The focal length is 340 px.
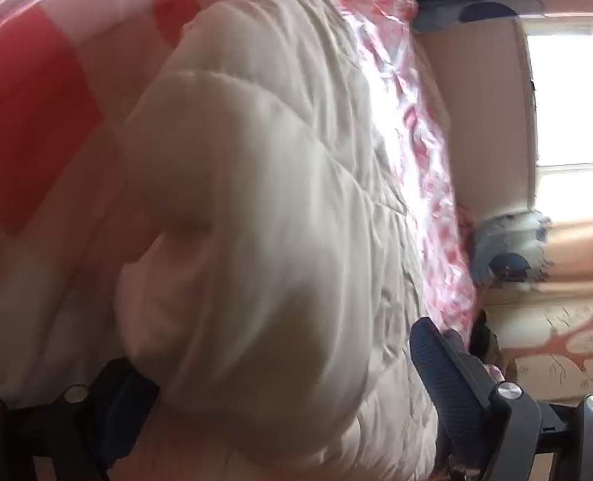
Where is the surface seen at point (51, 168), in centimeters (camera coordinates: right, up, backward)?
(-7.3, 2.1, -7.9)

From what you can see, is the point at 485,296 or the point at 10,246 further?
the point at 485,296

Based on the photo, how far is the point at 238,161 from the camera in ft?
0.24

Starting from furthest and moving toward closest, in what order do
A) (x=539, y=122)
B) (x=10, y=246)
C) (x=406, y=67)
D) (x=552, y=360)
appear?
(x=552, y=360) → (x=539, y=122) → (x=406, y=67) → (x=10, y=246)

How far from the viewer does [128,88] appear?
107 millimetres

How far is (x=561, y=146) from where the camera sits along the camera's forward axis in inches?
44.24

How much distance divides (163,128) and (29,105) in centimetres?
4.8

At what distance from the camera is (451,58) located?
3.138 feet

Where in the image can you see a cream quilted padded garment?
(268,197)

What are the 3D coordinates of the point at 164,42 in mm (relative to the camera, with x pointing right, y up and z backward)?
(-58, 88, -122)

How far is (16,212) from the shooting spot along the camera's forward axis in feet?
0.22

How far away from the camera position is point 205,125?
72 millimetres

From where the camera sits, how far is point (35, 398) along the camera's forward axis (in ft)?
0.22

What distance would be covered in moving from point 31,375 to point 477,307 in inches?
63.64

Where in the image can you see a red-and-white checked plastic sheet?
(6, 100)

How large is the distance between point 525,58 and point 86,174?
4.349 feet

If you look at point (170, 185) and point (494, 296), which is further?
point (494, 296)

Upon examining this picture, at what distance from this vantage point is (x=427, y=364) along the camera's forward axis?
0.10 meters

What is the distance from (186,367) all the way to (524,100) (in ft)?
4.49
